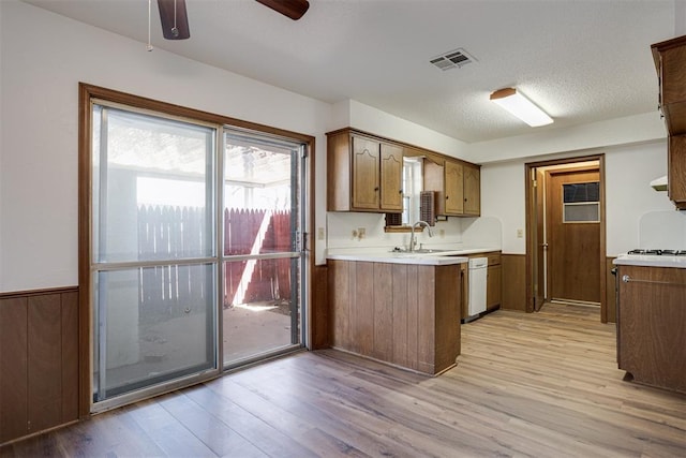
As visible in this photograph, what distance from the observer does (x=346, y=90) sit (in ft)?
11.4

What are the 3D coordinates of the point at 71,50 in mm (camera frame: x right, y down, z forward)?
(-1669, -1093, 2297)

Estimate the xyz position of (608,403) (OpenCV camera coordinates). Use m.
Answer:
(1.73, 1.14, 2.44)

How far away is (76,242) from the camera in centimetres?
230

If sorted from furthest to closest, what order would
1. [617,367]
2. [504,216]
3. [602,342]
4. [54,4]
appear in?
[504,216], [602,342], [617,367], [54,4]

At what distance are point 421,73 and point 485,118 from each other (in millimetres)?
1562

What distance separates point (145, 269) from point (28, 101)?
3.98 feet

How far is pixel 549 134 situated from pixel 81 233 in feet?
16.8

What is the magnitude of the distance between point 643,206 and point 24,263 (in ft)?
19.1

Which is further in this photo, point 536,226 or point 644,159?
point 536,226

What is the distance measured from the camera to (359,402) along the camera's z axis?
8.18 feet

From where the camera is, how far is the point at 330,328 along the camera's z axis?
3730 millimetres

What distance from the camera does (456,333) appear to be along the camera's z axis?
3197 mm

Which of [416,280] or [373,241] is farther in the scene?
[373,241]

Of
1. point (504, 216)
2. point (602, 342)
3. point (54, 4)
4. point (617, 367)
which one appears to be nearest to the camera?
point (54, 4)

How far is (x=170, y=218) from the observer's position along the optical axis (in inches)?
110

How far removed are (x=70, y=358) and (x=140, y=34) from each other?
210 centimetres

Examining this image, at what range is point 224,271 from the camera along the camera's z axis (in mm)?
3086

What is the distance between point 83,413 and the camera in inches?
90.7

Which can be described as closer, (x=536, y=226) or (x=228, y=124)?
(x=228, y=124)

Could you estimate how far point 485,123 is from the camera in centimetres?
454

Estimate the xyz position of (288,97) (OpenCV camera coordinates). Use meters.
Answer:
(-0.50, -1.23, 3.49)

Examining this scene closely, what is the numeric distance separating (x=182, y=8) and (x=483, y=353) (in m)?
3.45
